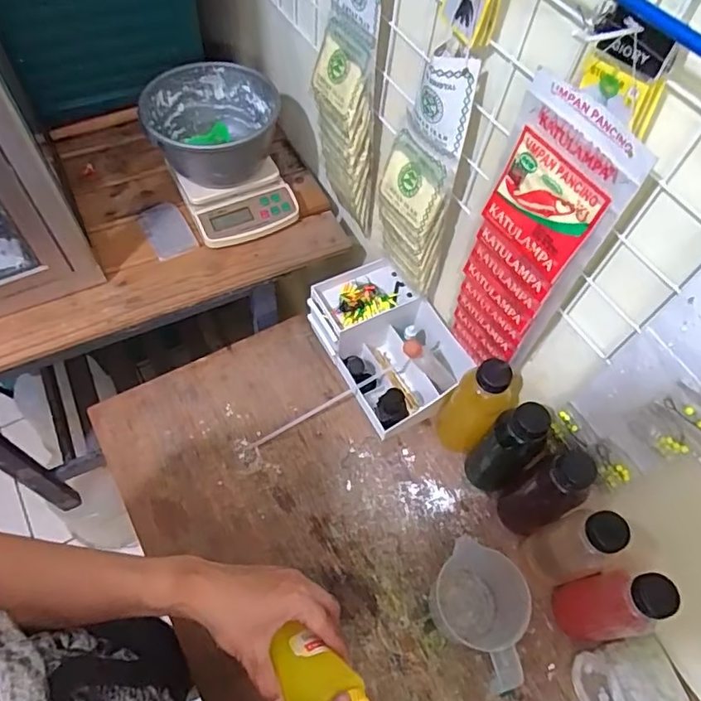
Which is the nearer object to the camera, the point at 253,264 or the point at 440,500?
the point at 440,500

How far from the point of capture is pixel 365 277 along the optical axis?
0.814 metres

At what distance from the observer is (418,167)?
595 millimetres

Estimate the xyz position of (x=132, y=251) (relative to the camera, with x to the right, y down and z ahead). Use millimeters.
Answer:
(-329, -150, 807)

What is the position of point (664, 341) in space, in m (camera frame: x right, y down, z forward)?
(0.255, -0.007, 0.433)

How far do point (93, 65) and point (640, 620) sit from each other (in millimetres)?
1096

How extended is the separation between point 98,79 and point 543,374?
2.818ft

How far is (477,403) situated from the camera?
0.653 metres

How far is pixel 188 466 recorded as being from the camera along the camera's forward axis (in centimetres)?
73.5

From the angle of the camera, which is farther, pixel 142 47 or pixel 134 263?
pixel 142 47

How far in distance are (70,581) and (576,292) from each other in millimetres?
508

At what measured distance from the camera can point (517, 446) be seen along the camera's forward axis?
2.018 ft

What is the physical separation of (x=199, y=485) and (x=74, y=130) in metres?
0.646

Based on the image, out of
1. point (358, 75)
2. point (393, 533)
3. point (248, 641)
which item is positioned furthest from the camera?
point (393, 533)

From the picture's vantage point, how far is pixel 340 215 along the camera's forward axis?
91.9 cm

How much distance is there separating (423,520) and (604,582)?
228mm

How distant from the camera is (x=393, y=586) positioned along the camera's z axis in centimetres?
67.5

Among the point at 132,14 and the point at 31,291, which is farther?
the point at 132,14

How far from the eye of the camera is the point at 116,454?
2.432ft

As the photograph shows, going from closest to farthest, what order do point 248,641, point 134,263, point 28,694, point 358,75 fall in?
1. point 28,694
2. point 248,641
3. point 358,75
4. point 134,263

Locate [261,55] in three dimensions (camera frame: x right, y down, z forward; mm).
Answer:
(-180, -598, 1081)

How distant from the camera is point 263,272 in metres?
0.814

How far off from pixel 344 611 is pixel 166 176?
0.732m
